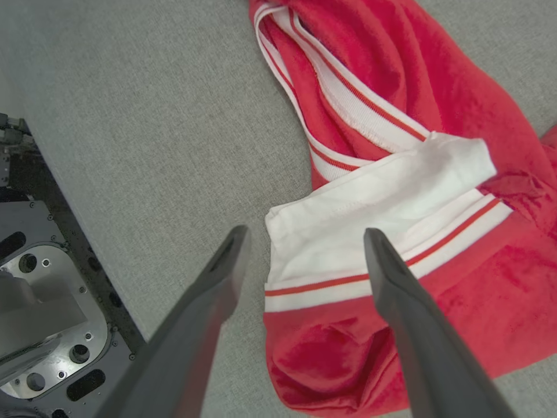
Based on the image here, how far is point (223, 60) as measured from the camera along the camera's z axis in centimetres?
19.8

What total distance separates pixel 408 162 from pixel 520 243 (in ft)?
0.284

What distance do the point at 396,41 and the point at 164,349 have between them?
196 millimetres

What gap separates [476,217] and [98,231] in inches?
9.63

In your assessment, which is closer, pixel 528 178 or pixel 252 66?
pixel 528 178

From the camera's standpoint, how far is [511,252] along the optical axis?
16.7cm

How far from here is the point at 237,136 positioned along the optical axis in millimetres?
195

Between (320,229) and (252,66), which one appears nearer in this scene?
(320,229)

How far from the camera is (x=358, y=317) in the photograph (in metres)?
0.158

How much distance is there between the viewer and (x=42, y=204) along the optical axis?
1.404 feet

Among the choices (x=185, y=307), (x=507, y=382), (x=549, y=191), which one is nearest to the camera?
(x=185, y=307)

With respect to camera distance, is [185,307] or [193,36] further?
[193,36]

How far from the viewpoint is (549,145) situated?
0.549 feet

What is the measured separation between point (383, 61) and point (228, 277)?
15.8 cm

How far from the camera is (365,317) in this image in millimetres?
157

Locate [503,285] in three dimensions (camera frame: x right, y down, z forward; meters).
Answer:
(0.137, 0.047, 0.164)

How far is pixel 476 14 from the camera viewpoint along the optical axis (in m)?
0.194

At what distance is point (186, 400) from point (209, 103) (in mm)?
180

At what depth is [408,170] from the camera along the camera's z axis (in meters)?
0.164

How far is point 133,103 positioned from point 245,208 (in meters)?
0.110

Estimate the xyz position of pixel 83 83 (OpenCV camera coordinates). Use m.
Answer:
(-0.143, -0.092, 0.211)

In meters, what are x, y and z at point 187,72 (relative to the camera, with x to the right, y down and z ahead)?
(-0.063, -0.095, 0.201)

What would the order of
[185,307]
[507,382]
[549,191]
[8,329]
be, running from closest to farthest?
[185,307] < [549,191] < [507,382] < [8,329]
